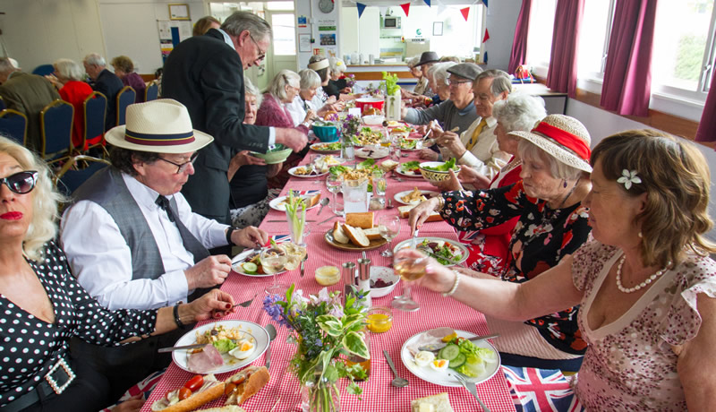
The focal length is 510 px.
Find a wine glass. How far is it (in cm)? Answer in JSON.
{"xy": [408, 276], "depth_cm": 140.7}
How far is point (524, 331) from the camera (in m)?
1.82
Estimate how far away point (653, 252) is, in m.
1.20
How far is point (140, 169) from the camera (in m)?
1.77
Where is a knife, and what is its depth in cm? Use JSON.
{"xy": [444, 345], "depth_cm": 133.2}
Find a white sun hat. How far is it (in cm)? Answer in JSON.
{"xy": [157, 129], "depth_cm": 175.6}
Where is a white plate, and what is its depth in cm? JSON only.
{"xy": [444, 374], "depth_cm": 124.7}
